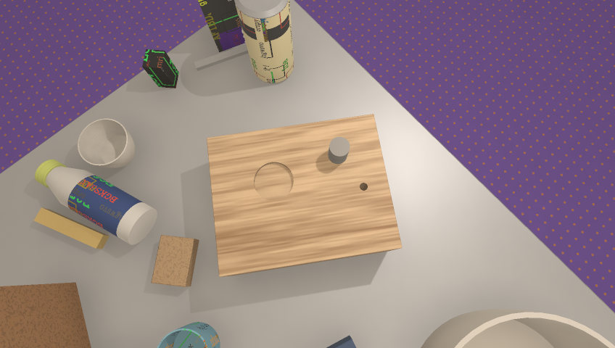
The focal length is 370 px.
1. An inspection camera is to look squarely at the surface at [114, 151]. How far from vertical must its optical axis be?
0 deg
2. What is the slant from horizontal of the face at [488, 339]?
0 deg
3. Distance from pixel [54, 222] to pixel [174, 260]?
6 inches
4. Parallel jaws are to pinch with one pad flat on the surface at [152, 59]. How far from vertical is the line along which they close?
0 deg
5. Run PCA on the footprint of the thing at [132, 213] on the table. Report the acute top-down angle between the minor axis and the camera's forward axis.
29 deg
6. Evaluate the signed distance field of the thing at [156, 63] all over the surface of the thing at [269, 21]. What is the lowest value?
4 inches
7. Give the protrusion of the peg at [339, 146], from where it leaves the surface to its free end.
1 inch
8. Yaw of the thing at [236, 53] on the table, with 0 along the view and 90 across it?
69 deg
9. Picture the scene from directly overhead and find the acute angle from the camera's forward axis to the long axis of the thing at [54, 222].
67 deg
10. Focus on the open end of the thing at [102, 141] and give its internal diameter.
2 inches
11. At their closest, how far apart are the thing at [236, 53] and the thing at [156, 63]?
1 inch
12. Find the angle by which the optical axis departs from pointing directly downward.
14 deg
